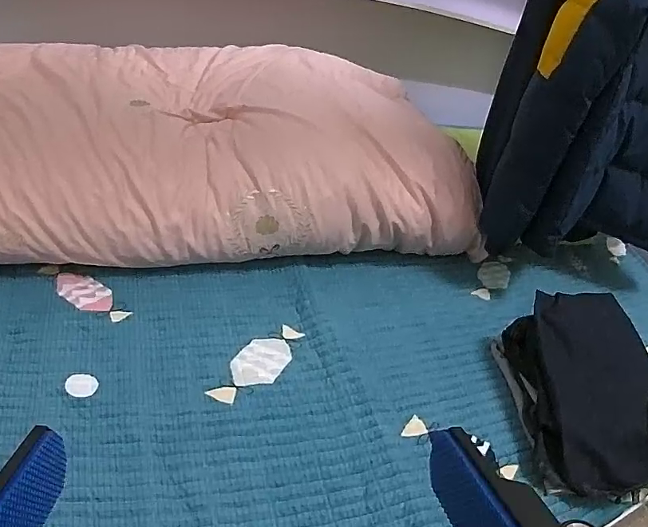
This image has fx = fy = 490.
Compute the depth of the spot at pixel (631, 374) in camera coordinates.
roughly 638 millimetres
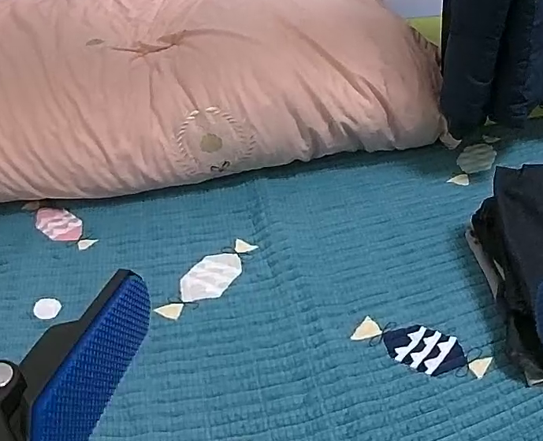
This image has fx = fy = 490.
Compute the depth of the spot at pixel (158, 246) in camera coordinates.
roughly 719 millimetres
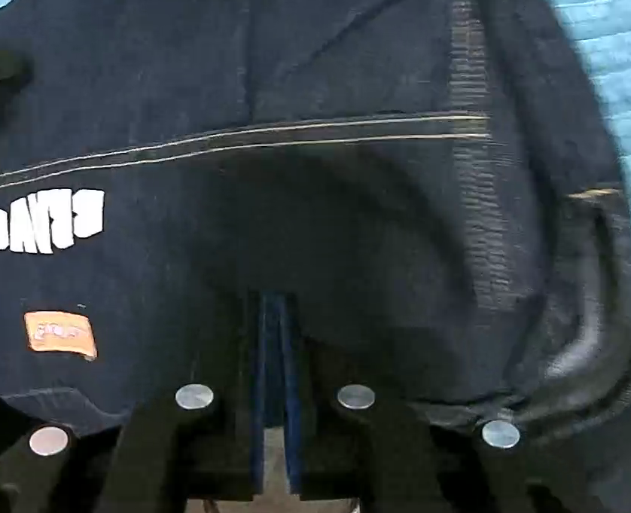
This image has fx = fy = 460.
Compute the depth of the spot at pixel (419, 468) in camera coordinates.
roughly 68 millimetres
